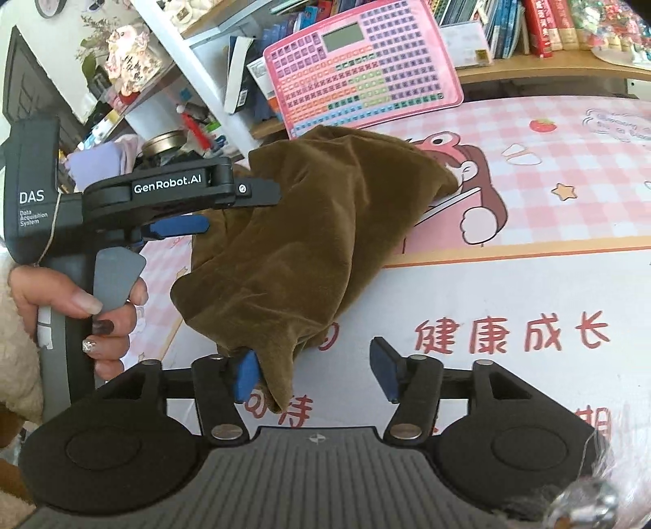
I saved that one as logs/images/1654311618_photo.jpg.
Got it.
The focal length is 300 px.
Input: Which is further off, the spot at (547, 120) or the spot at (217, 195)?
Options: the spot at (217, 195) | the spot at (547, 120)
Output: the spot at (547, 120)
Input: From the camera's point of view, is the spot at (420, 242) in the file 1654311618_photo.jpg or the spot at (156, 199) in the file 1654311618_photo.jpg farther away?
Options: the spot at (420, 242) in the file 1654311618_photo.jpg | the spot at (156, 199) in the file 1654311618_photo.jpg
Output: the spot at (420, 242) in the file 1654311618_photo.jpg
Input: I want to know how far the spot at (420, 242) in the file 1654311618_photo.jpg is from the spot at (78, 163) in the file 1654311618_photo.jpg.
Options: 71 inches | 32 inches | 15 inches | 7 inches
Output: 32 inches
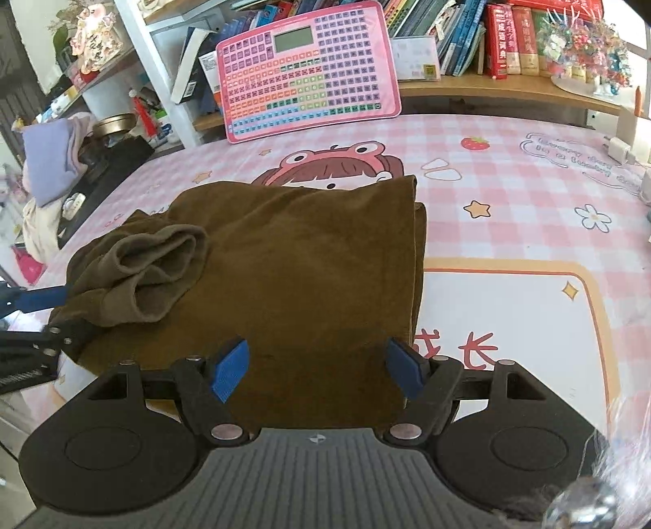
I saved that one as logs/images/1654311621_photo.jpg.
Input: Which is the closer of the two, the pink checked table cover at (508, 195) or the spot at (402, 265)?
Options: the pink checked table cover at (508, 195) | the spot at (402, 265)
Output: the spot at (402, 265)
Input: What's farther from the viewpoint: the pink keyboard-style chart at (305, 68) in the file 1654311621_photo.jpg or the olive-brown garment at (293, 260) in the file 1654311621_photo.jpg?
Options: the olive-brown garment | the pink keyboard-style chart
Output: the pink keyboard-style chart
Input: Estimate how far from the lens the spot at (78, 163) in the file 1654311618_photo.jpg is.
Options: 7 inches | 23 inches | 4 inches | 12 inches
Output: 23 inches
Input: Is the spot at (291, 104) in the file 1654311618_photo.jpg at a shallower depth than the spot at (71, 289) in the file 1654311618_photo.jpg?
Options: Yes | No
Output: No
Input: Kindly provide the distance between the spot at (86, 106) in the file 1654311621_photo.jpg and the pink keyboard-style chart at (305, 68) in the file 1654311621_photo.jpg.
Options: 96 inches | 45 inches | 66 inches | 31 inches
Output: 31 inches
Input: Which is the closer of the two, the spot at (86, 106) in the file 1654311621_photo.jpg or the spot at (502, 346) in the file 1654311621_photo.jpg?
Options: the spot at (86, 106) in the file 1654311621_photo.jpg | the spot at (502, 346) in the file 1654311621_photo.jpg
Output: the spot at (502, 346) in the file 1654311621_photo.jpg
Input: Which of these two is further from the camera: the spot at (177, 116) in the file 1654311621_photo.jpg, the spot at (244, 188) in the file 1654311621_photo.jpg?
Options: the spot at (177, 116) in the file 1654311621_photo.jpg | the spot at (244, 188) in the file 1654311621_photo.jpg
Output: the spot at (177, 116) in the file 1654311621_photo.jpg
